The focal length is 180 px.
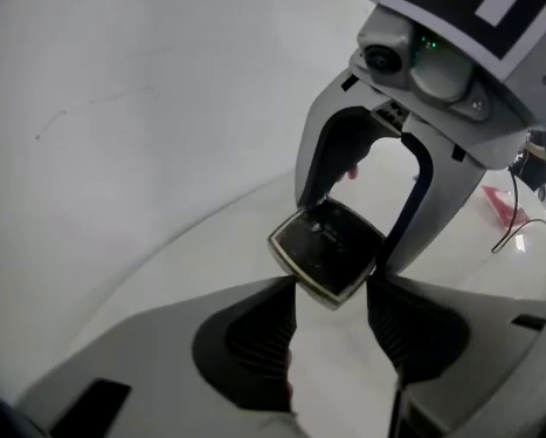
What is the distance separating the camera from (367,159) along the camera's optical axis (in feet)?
1.097

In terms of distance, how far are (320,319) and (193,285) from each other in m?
0.130

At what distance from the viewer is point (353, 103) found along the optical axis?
3.67 inches

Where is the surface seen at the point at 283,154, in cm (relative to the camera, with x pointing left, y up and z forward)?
(-1.5, 11.0, 28.7)

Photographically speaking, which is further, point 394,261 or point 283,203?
point 283,203

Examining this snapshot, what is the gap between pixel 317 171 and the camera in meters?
0.125

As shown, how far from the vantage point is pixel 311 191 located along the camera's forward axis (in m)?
0.133

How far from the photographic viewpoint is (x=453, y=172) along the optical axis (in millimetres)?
63

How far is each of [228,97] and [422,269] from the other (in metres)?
0.311

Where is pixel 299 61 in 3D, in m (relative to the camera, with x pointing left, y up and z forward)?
(-0.027, 0.232, 0.199)

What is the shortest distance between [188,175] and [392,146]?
1.580 ft

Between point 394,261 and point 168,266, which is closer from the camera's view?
point 394,261

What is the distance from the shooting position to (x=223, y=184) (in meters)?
0.255

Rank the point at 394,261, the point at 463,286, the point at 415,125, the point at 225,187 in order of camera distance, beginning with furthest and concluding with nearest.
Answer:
the point at 225,187
the point at 463,286
the point at 394,261
the point at 415,125

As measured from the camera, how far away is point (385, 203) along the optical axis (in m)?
0.235

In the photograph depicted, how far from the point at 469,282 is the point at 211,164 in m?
0.359

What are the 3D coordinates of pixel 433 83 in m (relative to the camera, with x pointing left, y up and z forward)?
(-0.079, 0.069, 0.049)

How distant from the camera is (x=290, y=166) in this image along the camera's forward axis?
312 millimetres

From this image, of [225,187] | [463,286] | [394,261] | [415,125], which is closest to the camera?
[415,125]

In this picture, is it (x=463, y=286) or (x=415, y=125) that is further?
(x=463, y=286)

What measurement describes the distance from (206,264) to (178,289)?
0.040m

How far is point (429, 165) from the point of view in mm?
74

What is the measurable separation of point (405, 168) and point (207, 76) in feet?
1.286
